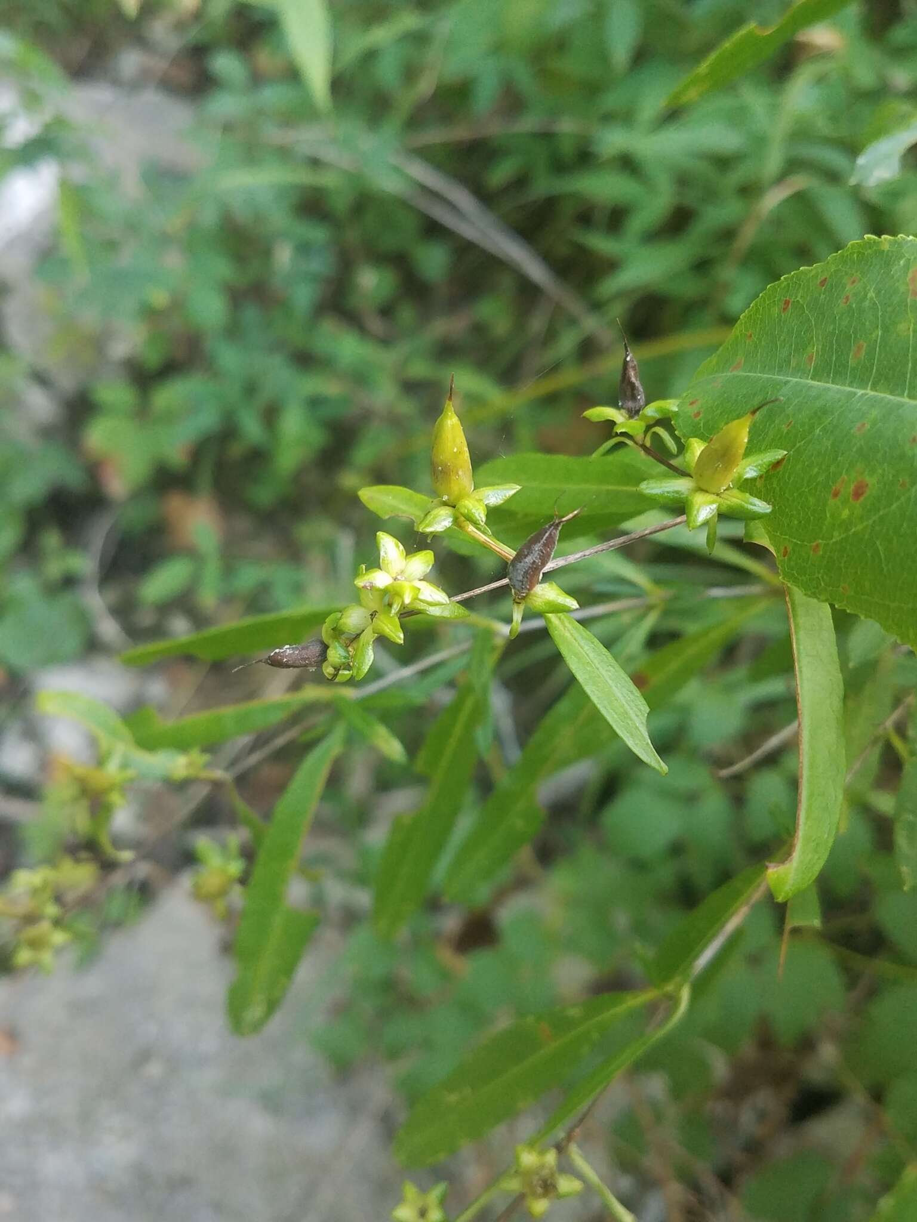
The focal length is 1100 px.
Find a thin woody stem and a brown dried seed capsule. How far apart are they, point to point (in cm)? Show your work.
Thin woody stem: pixel (579, 555), depth ≈ 13.4 cm
Brown dried seed capsule: pixel (292, 656), depth ≈ 13.4 cm
Difference across the image ≈ 3.7 cm
Depth difference = 13.4 - 13.4 = 0.0 cm
Distance = sqrt(difference across the image^2 + depth difference^2) = sqrt(3.7^2 + 0.0^2) = 3.7 cm
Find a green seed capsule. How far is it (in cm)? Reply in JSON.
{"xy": [450, 457], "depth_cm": 13.5}
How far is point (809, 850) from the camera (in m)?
0.146
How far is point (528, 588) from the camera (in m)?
0.137
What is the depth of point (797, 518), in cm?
14.2
